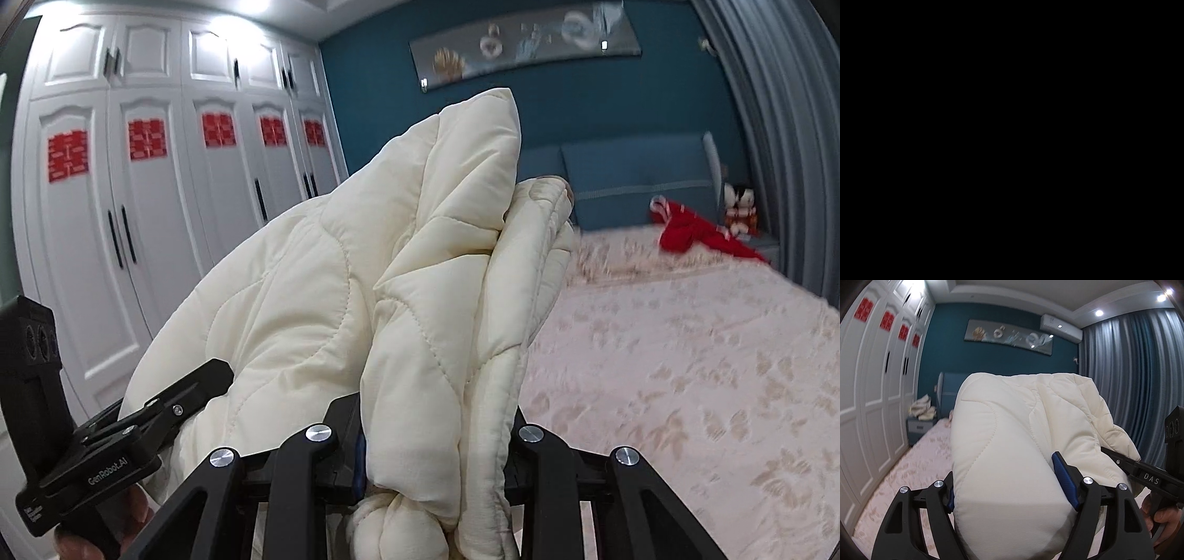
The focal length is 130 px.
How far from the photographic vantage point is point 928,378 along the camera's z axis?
5.269ft

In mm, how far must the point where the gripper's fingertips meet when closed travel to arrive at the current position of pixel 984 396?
67

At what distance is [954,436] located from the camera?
0.11 metres

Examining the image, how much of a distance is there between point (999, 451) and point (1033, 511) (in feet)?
0.16

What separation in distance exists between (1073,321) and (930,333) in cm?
245.6

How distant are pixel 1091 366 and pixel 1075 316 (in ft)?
3.16

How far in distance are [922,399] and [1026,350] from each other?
5.707 ft

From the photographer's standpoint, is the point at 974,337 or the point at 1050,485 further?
the point at 974,337

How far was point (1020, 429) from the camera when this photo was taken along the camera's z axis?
11.5 cm

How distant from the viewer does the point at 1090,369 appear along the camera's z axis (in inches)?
74.13

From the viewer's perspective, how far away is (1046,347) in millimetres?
1975

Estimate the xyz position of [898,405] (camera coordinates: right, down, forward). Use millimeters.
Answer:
(-1365, -176, 1163)

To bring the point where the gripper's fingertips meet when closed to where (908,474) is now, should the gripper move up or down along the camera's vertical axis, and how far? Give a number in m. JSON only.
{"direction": "down", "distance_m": 0.243}

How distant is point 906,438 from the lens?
1380 mm

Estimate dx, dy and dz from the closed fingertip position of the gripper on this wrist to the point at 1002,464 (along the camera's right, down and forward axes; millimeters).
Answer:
(-6, -5, -45)

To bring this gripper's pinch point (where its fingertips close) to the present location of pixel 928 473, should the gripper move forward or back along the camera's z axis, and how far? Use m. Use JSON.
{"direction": "forward", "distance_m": 0.426}

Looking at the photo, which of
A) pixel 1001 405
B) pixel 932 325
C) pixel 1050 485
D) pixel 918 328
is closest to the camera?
pixel 1050 485

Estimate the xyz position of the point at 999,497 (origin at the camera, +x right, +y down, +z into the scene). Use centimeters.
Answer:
(-0.7, 4.6, 6.9)

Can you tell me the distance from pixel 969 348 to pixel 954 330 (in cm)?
43.7

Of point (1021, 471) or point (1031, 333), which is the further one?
point (1031, 333)

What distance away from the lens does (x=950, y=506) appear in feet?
0.20

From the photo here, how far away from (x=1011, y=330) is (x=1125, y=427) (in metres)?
2.16

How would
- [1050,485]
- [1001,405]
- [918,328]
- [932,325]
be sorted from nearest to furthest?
[1050,485]
[1001,405]
[918,328]
[932,325]

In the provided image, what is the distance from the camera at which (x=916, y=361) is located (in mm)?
1398

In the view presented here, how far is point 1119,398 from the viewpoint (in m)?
1.34

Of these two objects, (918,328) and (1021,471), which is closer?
(1021,471)

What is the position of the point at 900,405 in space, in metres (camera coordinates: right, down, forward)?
(-1.372, -0.179, 1.201)
